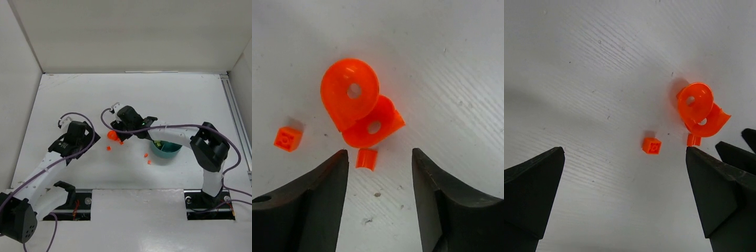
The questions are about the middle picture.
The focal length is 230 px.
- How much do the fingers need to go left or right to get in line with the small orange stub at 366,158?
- 1.3 cm to the left
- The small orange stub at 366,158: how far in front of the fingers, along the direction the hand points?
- 2.4 cm
